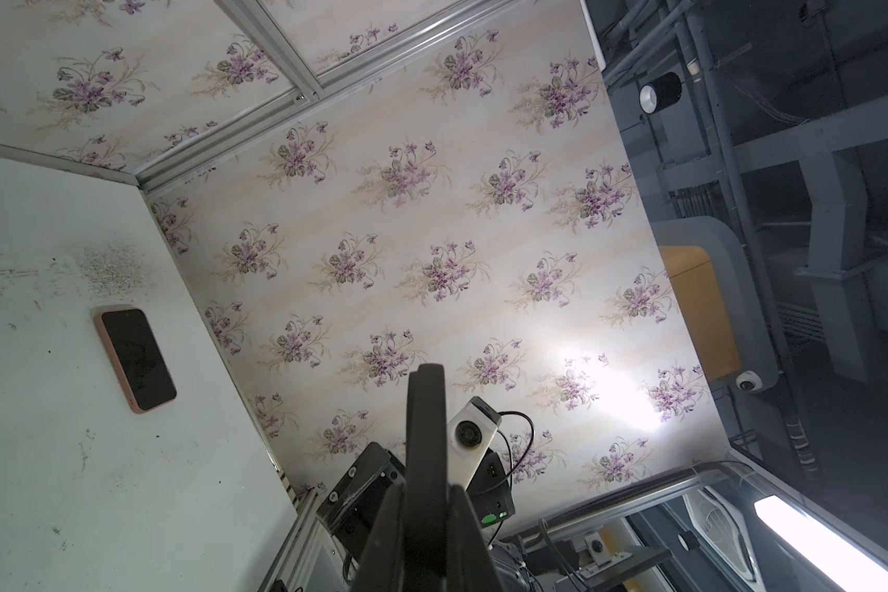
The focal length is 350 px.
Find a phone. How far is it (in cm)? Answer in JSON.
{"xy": [122, 326], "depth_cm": 52.6}
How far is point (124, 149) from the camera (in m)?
0.636
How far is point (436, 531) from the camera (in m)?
0.073
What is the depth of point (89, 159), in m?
0.610
